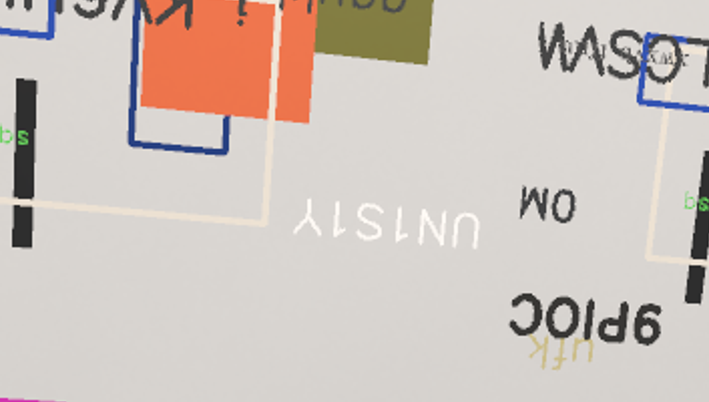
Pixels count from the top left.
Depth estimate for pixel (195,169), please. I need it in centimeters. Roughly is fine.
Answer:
12 cm from the camera.
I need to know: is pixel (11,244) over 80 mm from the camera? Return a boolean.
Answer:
true
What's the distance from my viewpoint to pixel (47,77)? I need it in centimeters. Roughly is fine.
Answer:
Approximately 12 cm.
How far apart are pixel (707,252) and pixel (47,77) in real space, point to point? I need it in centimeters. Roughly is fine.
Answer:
Just about 8 cm.
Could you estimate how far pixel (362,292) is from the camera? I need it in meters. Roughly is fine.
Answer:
Close to 0.12 m.
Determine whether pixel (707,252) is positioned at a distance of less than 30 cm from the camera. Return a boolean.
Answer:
true
